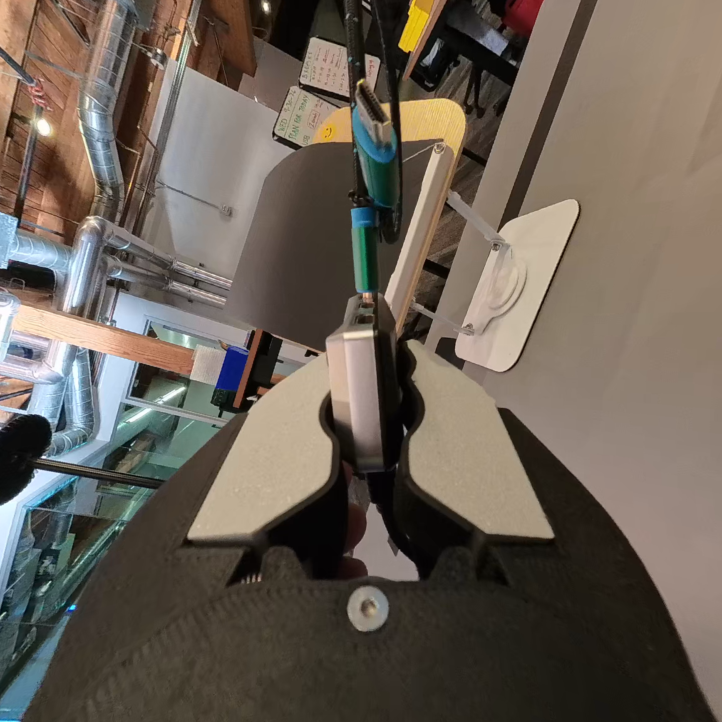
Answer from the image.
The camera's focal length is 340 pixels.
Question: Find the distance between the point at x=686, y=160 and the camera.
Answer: 29.1 centimeters

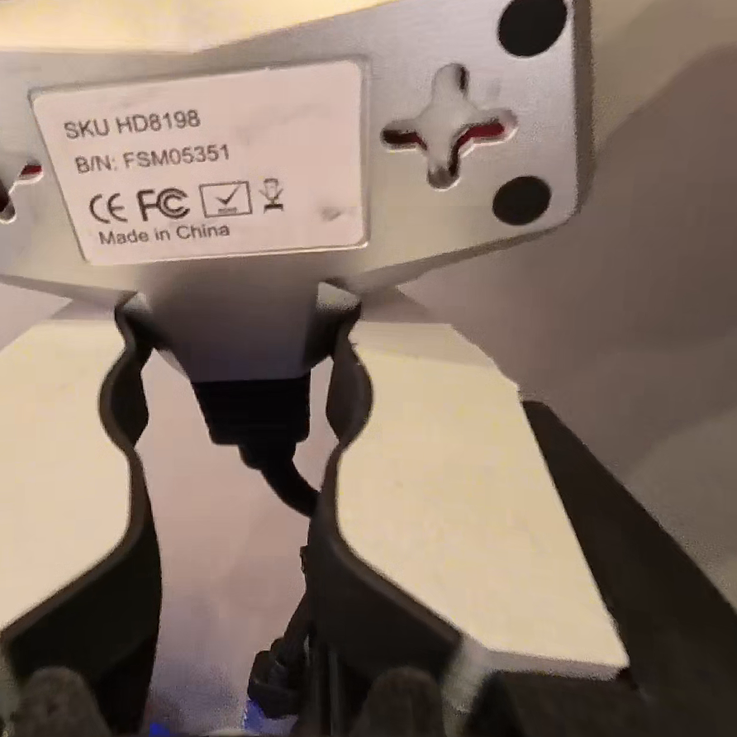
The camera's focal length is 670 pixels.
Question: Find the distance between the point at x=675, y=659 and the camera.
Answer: 7.0 centimeters

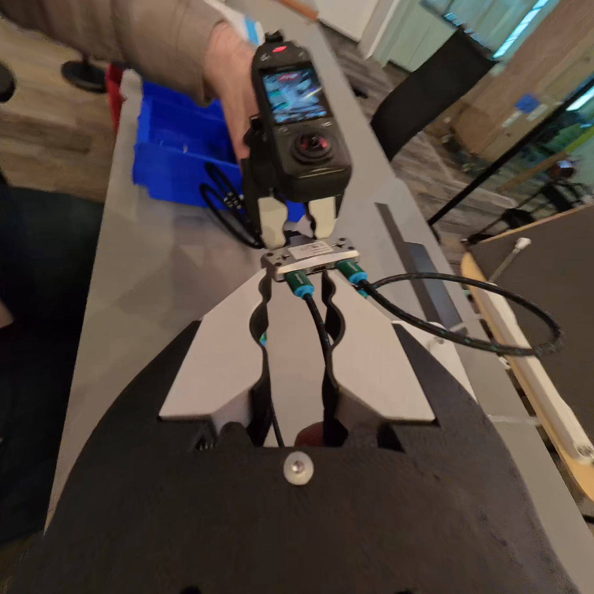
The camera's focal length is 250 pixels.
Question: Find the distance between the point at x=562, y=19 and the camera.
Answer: 236.9 centimeters

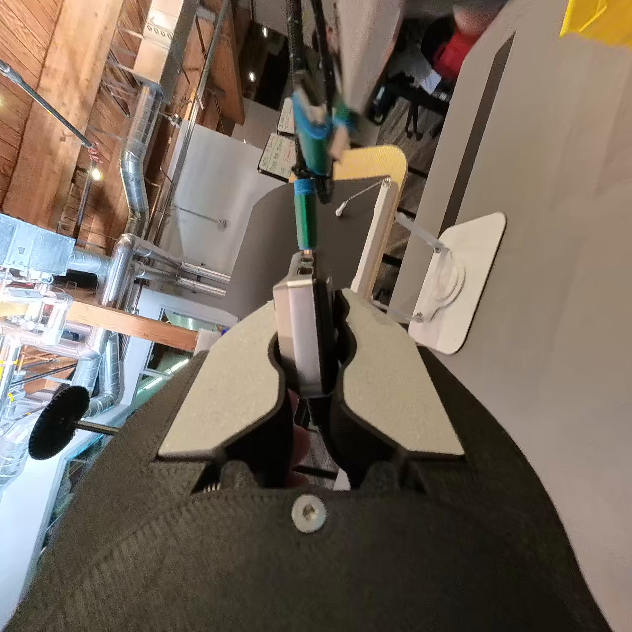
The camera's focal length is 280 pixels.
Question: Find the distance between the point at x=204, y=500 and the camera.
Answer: 5.0 centimeters

